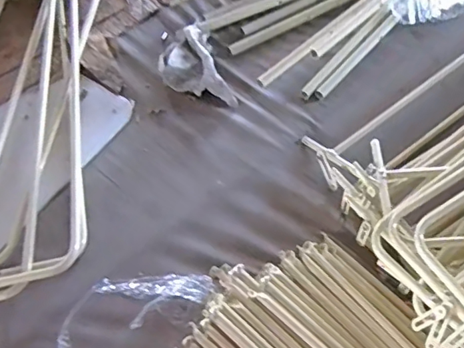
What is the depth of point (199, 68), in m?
0.90
